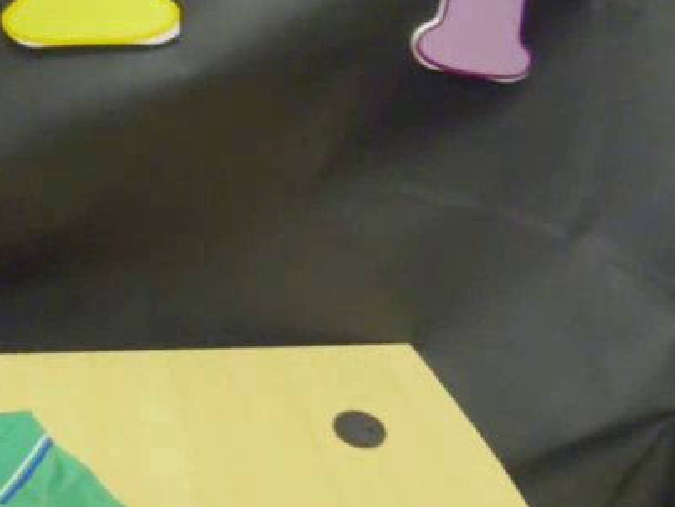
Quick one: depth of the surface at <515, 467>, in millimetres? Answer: 651 millimetres.
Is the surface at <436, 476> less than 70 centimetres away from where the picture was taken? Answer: Yes.
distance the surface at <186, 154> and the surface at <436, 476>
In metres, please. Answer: 0.405 metres.
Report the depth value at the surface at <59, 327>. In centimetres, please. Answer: 51.7 centimetres.
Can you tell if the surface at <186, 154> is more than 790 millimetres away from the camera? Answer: No.
